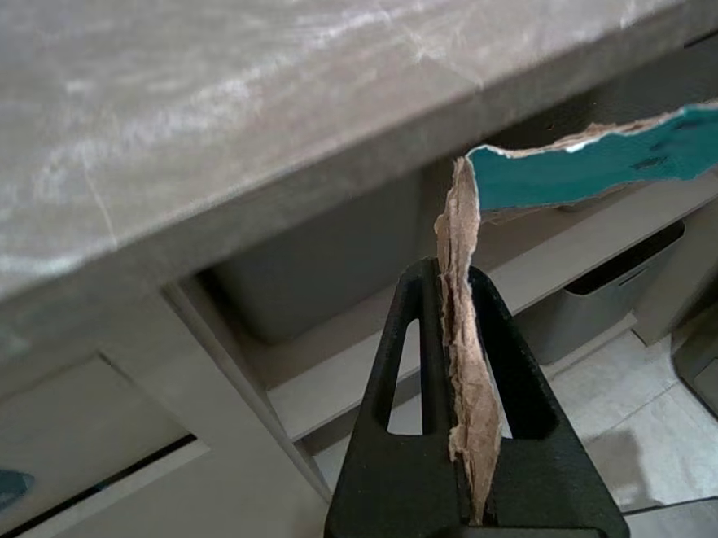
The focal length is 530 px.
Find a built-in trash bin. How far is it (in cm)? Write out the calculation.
Location: (294, 282)
Endpoints: (238, 308), (419, 221)
Size in the image = √((419 − 238)² + (308 − 221)²) = 201 px
Actual size ≈ 23.3 cm
Depth = focal length × actual size / size in the image = 530 × 23.3 / 201 = 61.4 cm
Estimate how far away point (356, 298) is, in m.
0.692
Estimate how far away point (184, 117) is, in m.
0.276
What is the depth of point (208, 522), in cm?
63.2
